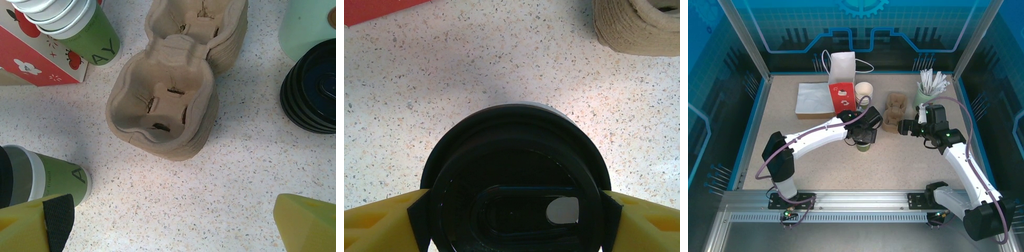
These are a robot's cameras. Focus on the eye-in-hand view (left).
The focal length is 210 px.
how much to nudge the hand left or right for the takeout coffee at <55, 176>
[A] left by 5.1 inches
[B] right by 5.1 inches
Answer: A
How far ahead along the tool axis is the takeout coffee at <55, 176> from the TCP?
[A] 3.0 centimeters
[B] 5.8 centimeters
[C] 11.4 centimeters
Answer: C
